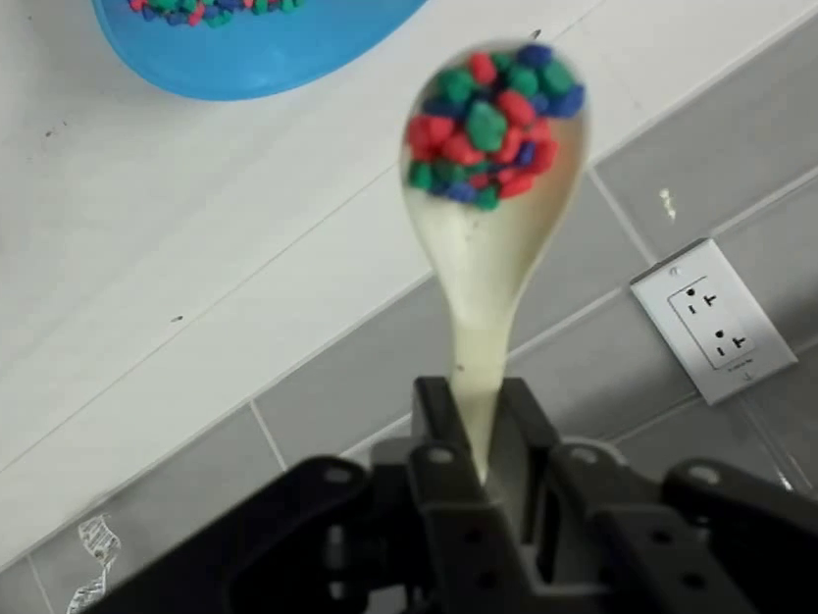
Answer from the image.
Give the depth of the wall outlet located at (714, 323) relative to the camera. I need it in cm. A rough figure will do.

The wall outlet located at (714, 323) appears at a camera distance of 55 centimeters.

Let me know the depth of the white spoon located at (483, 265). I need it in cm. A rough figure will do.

Measured from the camera, the white spoon located at (483, 265) is 15 centimeters away.

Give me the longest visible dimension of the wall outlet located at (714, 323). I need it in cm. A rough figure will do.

The object referred to as the wall outlet located at (714, 323) is roughly 11 centimeters long.

